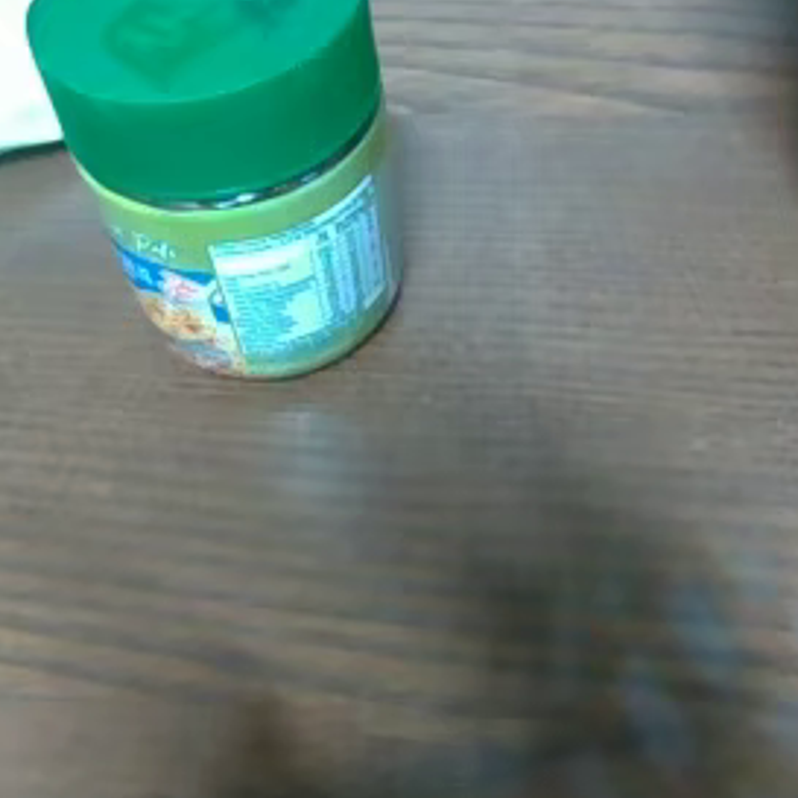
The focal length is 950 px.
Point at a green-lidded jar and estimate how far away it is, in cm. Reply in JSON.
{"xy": [206, 51], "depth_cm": 17.5}
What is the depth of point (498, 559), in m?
0.207
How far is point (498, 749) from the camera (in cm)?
18.6
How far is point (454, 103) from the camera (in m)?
0.286
